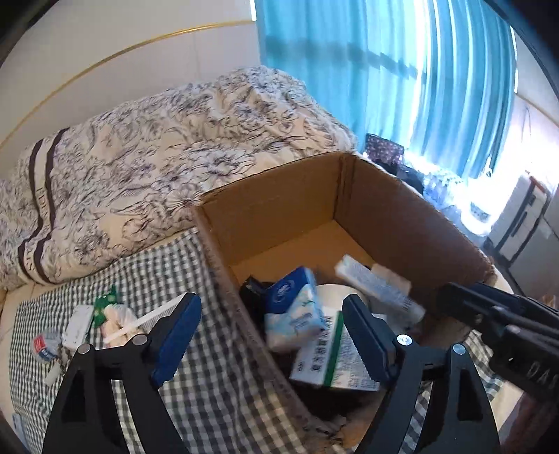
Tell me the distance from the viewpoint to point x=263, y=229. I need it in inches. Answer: 12.7
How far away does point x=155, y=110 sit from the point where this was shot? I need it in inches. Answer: 19.9
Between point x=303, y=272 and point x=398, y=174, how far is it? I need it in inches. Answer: 68.3
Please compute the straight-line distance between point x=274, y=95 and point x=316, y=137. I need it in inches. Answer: 8.9
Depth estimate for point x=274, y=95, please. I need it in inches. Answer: 20.5
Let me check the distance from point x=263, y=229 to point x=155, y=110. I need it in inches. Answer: 21.6
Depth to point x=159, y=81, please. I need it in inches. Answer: 29.2
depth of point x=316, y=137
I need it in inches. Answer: 17.0
